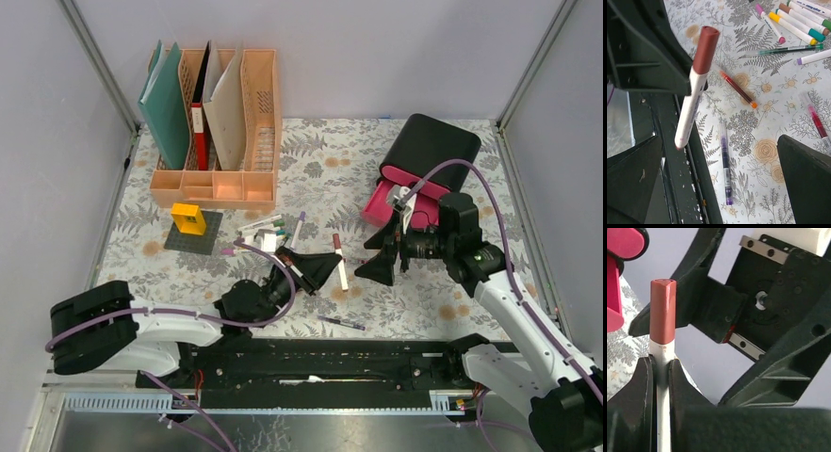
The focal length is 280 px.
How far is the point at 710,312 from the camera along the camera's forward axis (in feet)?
0.85

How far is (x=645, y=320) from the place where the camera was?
0.696 feet

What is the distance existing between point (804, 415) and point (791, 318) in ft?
0.64

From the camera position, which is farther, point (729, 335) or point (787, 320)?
point (729, 335)

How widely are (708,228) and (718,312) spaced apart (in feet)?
0.24

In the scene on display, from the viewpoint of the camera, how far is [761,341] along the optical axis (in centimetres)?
25.3

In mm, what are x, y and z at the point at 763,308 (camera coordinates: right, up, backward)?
(36, 26, -247)

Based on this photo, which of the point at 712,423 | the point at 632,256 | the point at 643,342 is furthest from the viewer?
the point at 643,342

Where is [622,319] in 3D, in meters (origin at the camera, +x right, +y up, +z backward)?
(-0.134, 0.028, -0.376)

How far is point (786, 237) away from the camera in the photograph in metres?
0.23

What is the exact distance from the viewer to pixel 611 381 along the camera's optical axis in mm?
434

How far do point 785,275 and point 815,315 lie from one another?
0.04 meters

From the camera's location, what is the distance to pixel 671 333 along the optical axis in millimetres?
137

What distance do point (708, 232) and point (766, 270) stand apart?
0.190ft

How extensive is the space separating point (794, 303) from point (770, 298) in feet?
0.06

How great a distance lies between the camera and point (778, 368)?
197 millimetres

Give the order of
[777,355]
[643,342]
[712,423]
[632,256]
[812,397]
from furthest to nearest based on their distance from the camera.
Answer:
1. [812,397]
2. [643,342]
3. [632,256]
4. [777,355]
5. [712,423]

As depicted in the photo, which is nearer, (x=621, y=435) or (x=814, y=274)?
(x=621, y=435)

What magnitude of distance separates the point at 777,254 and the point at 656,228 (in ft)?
1.92

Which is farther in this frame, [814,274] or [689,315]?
[689,315]

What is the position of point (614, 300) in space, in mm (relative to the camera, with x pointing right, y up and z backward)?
(-158, 60, -406)

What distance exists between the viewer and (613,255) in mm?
408

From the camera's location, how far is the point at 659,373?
11.5cm
